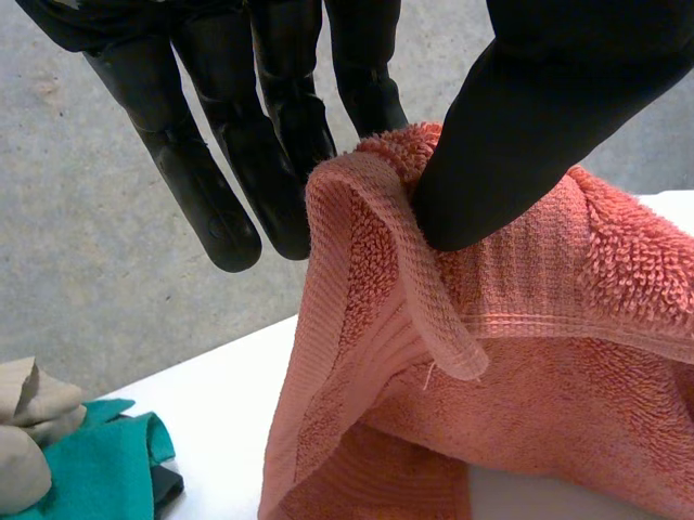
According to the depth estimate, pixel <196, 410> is 19 inches from the camera.
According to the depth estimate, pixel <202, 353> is 26 inches from the camera.
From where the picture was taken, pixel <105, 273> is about 23 inches away.
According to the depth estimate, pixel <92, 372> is 23 inches from the camera.
